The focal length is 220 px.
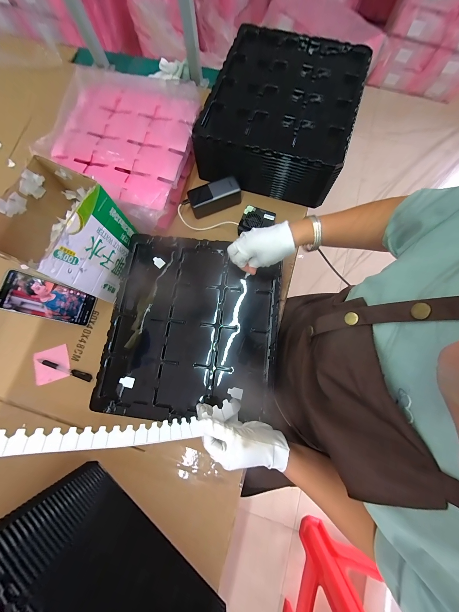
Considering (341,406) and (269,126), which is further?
(269,126)

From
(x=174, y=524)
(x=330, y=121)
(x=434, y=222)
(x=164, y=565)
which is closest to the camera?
(x=434, y=222)

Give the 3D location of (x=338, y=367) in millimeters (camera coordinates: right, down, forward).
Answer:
(144, 82, 291)

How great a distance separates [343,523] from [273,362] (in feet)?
0.83

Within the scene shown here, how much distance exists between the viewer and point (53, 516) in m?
0.33

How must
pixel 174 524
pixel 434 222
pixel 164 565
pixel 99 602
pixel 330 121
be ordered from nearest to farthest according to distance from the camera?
pixel 434 222
pixel 99 602
pixel 164 565
pixel 174 524
pixel 330 121

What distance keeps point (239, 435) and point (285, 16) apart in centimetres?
239.3

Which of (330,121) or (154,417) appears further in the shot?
(330,121)

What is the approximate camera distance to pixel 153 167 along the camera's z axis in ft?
1.68

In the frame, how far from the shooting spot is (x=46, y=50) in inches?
27.42

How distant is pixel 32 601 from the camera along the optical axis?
0.810ft

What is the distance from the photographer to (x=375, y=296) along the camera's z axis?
0.27 metres

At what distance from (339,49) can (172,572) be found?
1177 millimetres

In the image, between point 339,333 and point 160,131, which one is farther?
point 160,131

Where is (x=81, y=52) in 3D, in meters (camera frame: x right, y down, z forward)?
(-0.513, -0.879, 0.757)

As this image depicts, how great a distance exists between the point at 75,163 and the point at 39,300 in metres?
0.33

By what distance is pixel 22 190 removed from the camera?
391 millimetres

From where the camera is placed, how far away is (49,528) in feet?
1.04

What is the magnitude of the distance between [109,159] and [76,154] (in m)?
0.09

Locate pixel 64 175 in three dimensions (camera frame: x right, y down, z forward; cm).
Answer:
(-30.0, -23.8, 39.8)

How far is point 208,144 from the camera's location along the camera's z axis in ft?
1.64

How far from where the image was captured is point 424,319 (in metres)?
0.21

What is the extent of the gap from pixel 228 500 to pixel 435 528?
1.193ft
